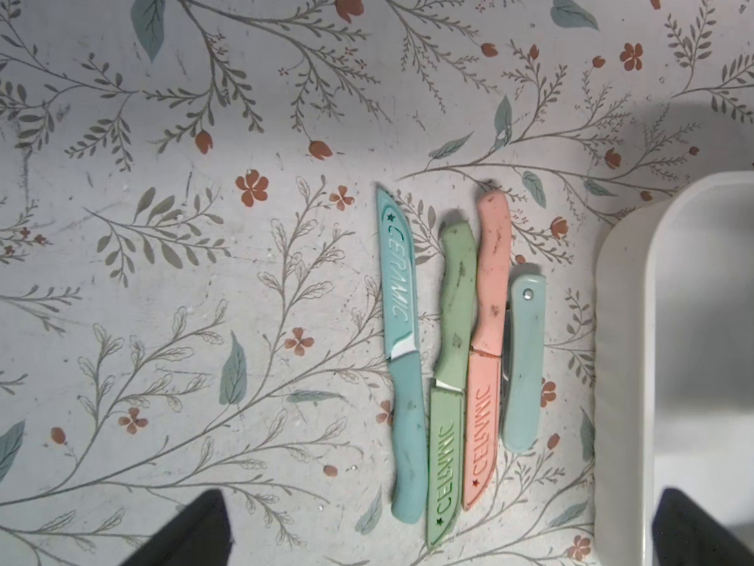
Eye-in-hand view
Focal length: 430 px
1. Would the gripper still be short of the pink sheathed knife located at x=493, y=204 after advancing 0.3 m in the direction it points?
no
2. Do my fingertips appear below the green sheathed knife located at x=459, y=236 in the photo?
Yes.
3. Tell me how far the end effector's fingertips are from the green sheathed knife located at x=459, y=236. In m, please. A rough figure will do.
The straight-line distance between the gripper tips and the green sheathed knife located at x=459, y=236 is 0.16 m.
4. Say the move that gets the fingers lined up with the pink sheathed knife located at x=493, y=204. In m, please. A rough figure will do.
Aiming the tool tip at the pink sheathed knife located at x=493, y=204 without moving forward requires 0.03 m to the right and 0.01 m up.
